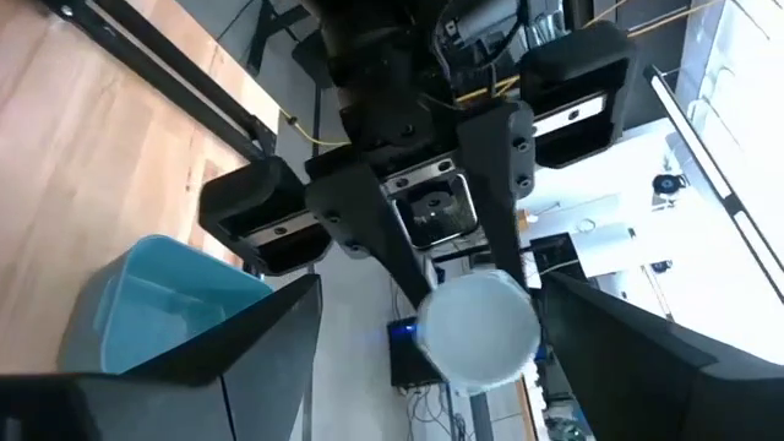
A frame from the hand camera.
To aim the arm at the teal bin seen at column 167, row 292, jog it 0.278 meters to the left and 0.180 meters down.
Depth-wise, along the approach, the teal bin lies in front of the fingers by 0.298 meters.
